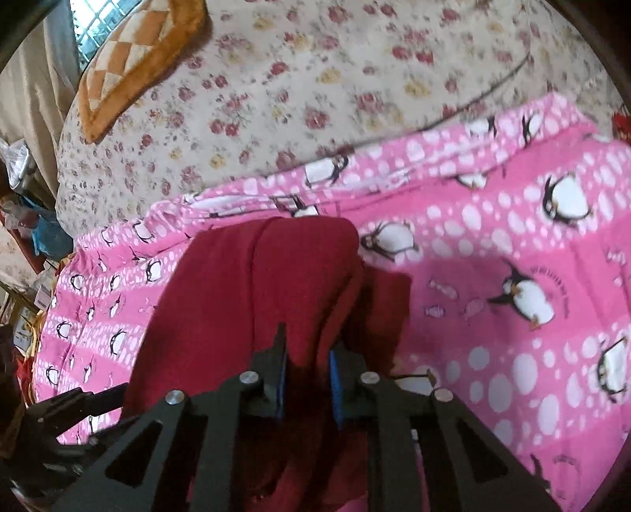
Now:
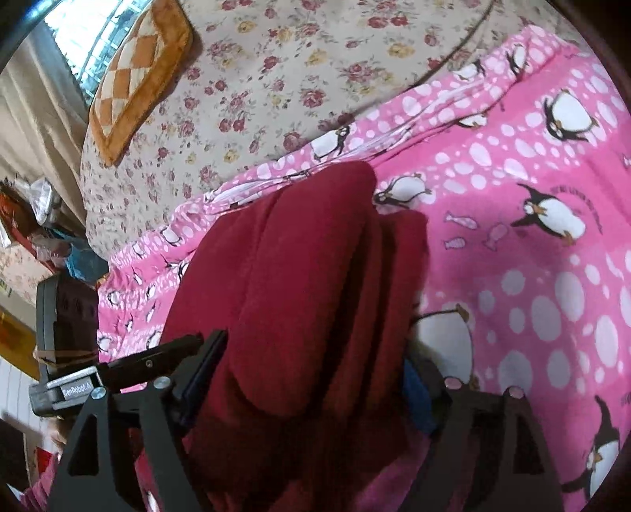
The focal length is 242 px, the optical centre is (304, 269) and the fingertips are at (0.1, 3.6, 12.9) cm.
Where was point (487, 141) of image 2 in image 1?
[481, 206]
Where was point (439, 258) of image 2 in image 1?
[417, 323]
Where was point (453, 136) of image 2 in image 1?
[449, 191]
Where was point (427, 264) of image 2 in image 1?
[406, 327]
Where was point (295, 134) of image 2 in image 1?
[290, 153]
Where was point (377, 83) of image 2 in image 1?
[385, 119]
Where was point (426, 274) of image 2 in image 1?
[404, 337]
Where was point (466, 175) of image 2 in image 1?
[454, 238]
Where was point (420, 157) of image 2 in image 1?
[413, 206]
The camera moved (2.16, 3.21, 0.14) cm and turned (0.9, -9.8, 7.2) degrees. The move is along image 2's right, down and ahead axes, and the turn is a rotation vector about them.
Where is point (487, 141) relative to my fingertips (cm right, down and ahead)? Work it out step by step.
Same point in image 1: (481, 206)
Lens distortion: too large to triangulate
Estimated depth ≈ 13.5 cm
Right of the camera ≈ 15.0 cm
Down from the camera ≈ -10.5 cm
Offset = (right, down, depth) - fingertips = (15.0, -10.5, 13.5) - (0.1, 3.6, 12.9) = (14.9, -14.1, 0.6) cm
Would closing now pinch that exact spot? no
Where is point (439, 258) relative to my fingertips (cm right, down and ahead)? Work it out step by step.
Same point in image 1: (417, 323)
Lens distortion: too large to triangulate
Estimated depth ≈ 12.2 cm
Right of the camera ≈ 7.6 cm
Down from the camera ≈ -0.6 cm
Offset = (right, down, depth) - fingertips = (7.6, -0.6, 12.2) - (0.1, 3.6, 12.9) = (7.5, -4.2, -0.7) cm
Would closing now pinch that exact spot? no
